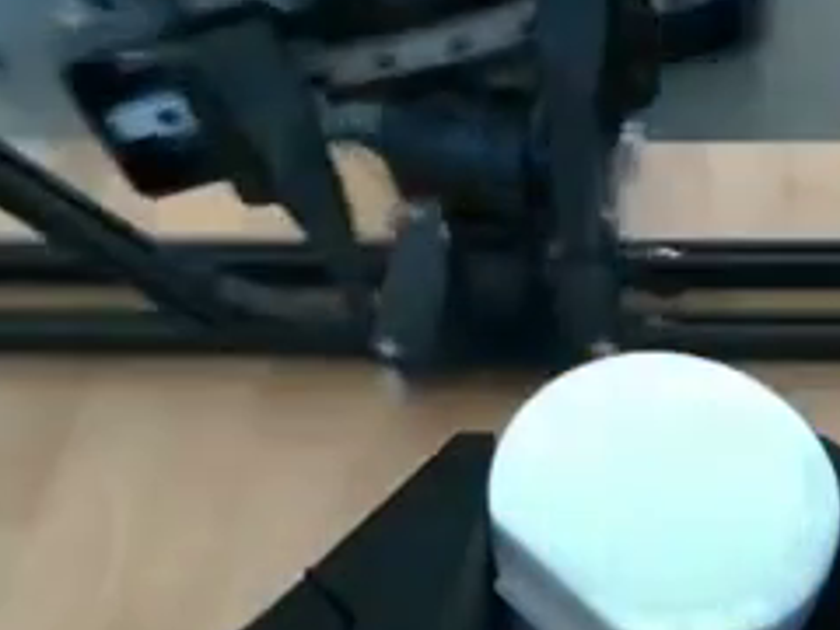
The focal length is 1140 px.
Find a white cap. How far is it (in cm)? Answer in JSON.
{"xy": [663, 481], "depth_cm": 9.0}
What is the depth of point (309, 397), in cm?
56.9
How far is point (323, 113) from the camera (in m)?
0.30
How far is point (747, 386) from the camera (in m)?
0.10
